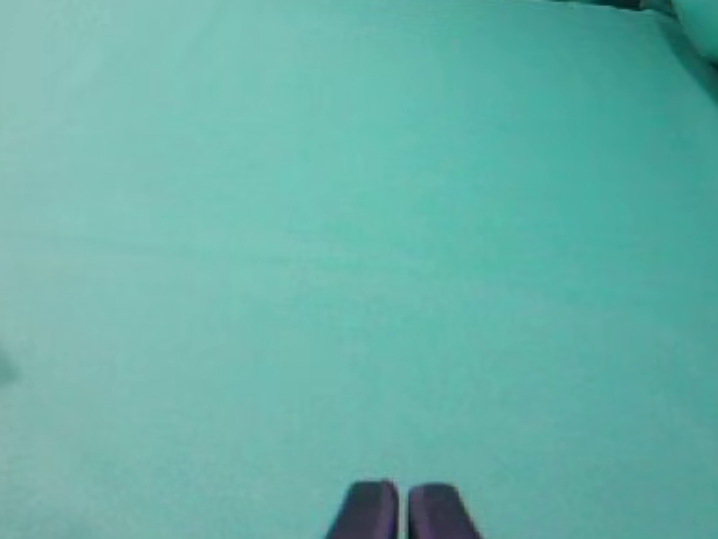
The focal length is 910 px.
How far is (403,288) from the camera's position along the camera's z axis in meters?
0.388

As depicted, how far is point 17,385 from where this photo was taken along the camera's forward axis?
0.323 metres

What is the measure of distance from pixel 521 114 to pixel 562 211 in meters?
0.103

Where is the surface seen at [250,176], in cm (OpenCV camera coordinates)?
(-5.3, -4.5, 44.9)

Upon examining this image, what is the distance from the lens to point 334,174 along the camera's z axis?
0.456m

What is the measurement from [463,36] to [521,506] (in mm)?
393

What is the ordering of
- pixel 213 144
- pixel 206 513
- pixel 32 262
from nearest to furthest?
pixel 206 513, pixel 32 262, pixel 213 144

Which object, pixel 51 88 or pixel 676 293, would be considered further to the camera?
pixel 51 88

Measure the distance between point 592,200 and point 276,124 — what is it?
171 mm

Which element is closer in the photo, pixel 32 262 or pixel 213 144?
pixel 32 262

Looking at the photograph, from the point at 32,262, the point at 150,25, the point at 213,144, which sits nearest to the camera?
the point at 32,262

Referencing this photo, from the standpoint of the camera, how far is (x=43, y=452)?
30.1 cm

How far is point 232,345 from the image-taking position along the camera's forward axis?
35.0 cm

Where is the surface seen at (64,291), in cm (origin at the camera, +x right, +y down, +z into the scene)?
(-11.5, 0.9, 36.5)

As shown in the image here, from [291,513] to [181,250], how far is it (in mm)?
145

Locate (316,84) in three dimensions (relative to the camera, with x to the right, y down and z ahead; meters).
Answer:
(-0.025, -0.108, 0.537)

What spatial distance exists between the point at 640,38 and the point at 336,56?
22.4 centimetres

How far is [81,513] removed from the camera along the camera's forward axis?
28.4cm

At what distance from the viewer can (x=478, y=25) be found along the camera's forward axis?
631 mm

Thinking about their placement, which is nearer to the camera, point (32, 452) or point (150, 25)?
point (32, 452)

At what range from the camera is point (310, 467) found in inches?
12.03

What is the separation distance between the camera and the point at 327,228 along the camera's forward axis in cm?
41.8

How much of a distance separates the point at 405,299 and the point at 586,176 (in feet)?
0.500
